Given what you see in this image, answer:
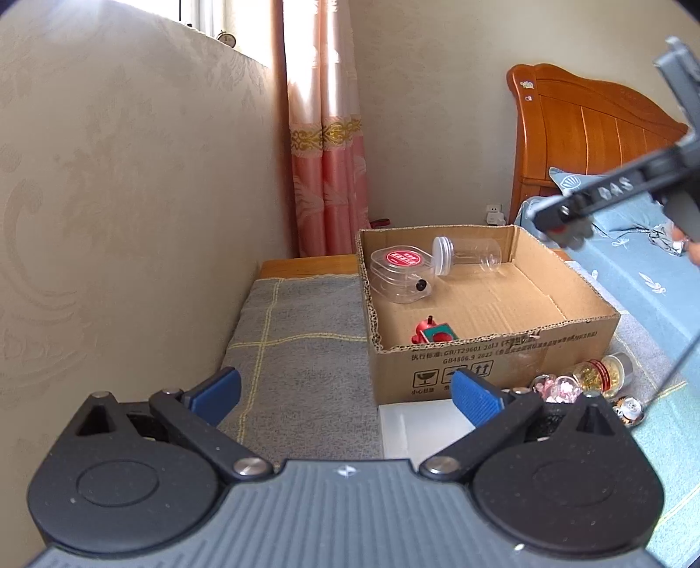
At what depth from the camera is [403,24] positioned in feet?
3.34

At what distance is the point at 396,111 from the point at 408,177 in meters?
0.31

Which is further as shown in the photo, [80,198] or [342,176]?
[342,176]

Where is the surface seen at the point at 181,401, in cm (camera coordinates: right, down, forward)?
(-5.4, 3.5, 9.3)

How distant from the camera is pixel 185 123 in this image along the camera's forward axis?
260 mm

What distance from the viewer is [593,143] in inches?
42.62

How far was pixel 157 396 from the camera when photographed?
8.5 cm

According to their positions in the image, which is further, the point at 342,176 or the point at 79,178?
the point at 342,176

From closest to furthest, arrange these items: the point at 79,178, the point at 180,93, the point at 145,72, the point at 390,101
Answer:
the point at 79,178, the point at 145,72, the point at 180,93, the point at 390,101

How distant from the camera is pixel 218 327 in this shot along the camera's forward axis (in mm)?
347

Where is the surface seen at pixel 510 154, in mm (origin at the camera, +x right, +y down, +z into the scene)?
(775, -655, 1293)

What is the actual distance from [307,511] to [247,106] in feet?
1.81

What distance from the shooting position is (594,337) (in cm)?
24.5

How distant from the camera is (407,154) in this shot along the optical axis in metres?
1.32

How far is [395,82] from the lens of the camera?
1.16m

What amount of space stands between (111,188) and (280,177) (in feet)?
1.92

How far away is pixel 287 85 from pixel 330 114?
13.3 centimetres

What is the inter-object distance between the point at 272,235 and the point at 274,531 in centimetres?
62.2

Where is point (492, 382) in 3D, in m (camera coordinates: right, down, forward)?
(0.129, 0.079, 0.260)

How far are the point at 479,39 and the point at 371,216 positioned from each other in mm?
1009

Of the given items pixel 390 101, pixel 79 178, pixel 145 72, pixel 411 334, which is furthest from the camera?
pixel 390 101

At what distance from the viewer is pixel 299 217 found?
2.633ft
